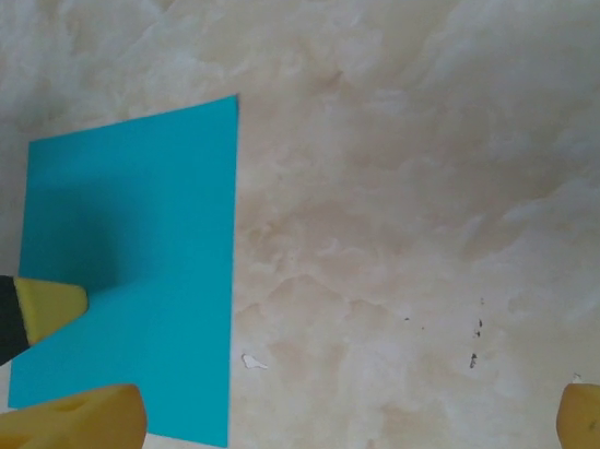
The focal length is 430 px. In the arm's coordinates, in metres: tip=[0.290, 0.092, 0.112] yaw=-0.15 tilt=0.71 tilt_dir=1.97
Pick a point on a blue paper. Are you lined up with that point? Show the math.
Blue paper: at (129, 211)
Where the gripper would land if lowered straight down: (449, 353)
Offset right in the image ≈ -0.199 m
Offset up in the image ≈ 0.081 m
Image right, in the arm's axes = (cos(yaw), sin(yaw)) = (cos(-0.15), sin(-0.15)) = (0.989, -0.149)
Image up, in the arm's axes = (-sin(yaw), cos(yaw)) = (0.149, 0.989)
Move = offset right * image right + offset up * image up = -0.199 * (0.989, -0.149) + 0.081 * (0.149, 0.989) = (-0.185, 0.110) m
New position = tip + move = (0.290, 0.092) + (-0.185, 0.110) = (0.105, 0.202) m
Length of the move = sqrt((-0.185)^2 + 0.110^2) = 0.215 m
Lined up (within 0.02 m)? 0.215 >= 0.02, so no
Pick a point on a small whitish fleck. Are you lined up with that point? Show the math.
Small whitish fleck: at (251, 362)
Where the gripper would land if lowered straight down: (449, 353)
Offset right in the image ≈ -0.104 m
Offset up in the image ≈ -0.009 m
Image right, in the arm's axes = (cos(yaw), sin(yaw)) = (cos(-0.15), sin(-0.15)) = (0.989, -0.149)
Image up, in the arm's axes = (-sin(yaw), cos(yaw)) = (0.149, 0.989)
Move = offset right * image right + offset up * image up = -0.104 * (0.989, -0.149) + (-0.009) * (0.149, 0.989) = (-0.104, 0.007) m
New position = tip + move = (0.290, 0.092) + (-0.104, 0.007) = (0.186, 0.099) m
Length of the move = sqrt((-0.104)^2 + 0.007^2) = 0.104 m
Lined up (within 0.02 m)? 0.104 >= 0.02, so no
